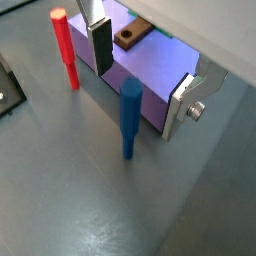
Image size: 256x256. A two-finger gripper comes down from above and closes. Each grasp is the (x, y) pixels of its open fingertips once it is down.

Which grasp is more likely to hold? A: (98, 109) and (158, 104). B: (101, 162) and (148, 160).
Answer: A

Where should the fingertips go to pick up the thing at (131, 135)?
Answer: [[109, 113], [149, 115]]

